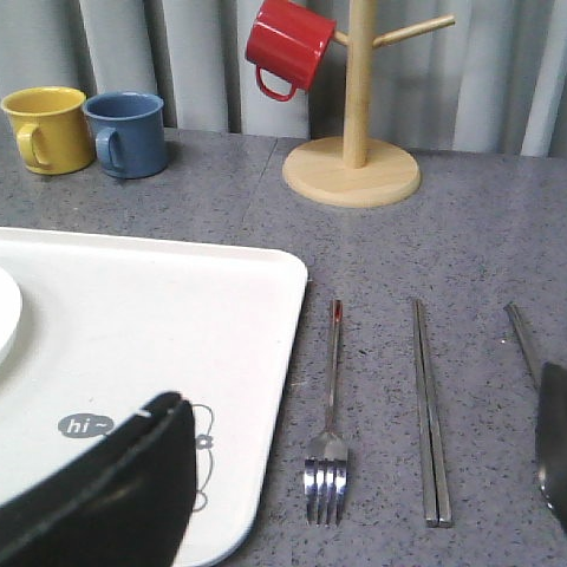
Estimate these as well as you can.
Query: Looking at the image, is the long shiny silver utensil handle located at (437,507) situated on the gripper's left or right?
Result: To bring the tool in line with the long shiny silver utensil handle located at (437,507), nudge it right.
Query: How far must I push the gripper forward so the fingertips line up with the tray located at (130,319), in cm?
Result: To be level with the tray located at (130,319), the gripper must still advance 28.4 centimetres.
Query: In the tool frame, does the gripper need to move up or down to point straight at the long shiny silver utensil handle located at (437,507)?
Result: To aim directly at the long shiny silver utensil handle located at (437,507), the end effector must shift, in its own frame, down.
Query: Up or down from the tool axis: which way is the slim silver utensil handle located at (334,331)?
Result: To aim directly at the slim silver utensil handle located at (334,331), the end effector must shift, in its own frame, down.
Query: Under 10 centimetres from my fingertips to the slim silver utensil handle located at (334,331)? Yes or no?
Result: no
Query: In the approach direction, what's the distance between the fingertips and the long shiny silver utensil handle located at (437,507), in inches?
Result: The along-axis distance from the fingertips to the long shiny silver utensil handle located at (437,507) works out to 6.2 inches.
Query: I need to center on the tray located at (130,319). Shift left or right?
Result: To line up with the tray located at (130,319), the gripper must shift left.
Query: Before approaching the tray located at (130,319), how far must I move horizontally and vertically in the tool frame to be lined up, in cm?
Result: To center the tray located at (130,319) on the tool axis, the gripper moves 17.0 centimetres to the left and 11.1 centimetres down.
